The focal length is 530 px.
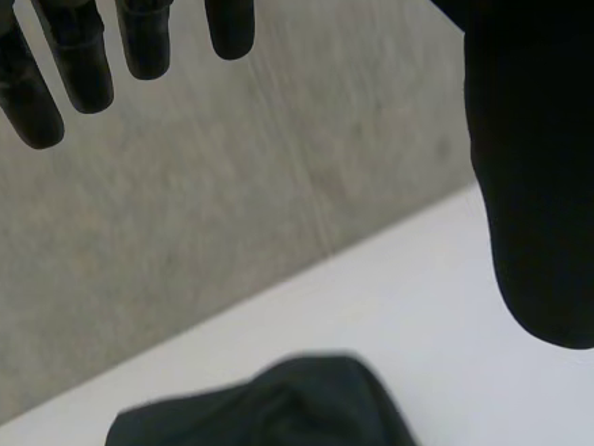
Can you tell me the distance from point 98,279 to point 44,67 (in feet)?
0.852

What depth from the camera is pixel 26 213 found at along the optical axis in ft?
2.007

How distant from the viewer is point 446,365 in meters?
0.518

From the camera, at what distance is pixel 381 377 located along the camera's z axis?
20.53 inches

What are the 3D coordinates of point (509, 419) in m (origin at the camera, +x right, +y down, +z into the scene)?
(0.178, 0.165, 0.450)

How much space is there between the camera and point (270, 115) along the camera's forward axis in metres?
0.697

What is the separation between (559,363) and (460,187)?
37.7 cm

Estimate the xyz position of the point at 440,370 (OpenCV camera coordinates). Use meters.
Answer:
(0.137, 0.142, 0.514)

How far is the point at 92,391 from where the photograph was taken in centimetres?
64.8

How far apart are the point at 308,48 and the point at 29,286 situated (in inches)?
18.20

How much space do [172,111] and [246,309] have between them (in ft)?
0.895

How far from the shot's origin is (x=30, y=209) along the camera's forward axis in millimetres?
612

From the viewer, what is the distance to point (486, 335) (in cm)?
54.1

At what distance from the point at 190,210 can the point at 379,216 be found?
274 mm

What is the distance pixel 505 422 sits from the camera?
44.8cm

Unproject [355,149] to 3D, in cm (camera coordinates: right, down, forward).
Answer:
(7.9, -9.9, 75.0)

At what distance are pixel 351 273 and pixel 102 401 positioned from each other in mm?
356

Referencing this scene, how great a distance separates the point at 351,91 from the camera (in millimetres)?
730
